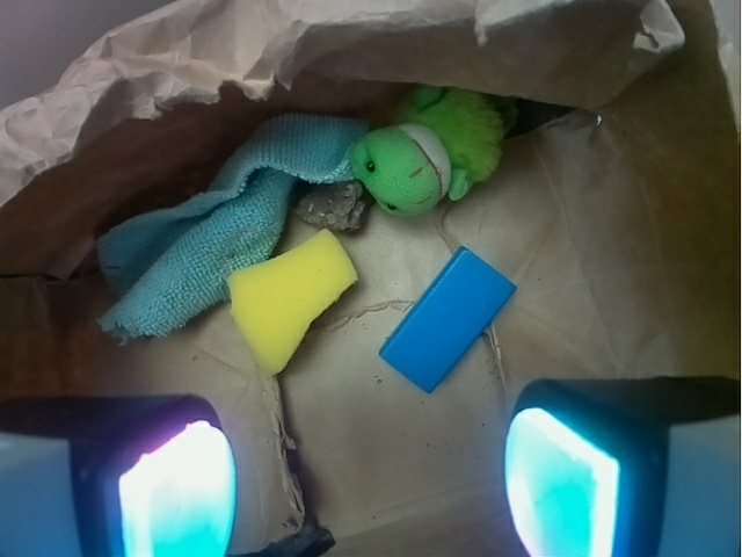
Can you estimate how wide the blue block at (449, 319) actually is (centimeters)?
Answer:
About 3.0 cm.
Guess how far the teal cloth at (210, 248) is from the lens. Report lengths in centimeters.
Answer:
About 16.1 cm.
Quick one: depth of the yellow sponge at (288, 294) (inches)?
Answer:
About 6.3 in.
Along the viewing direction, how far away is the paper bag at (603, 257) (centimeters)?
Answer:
About 18.2 cm.
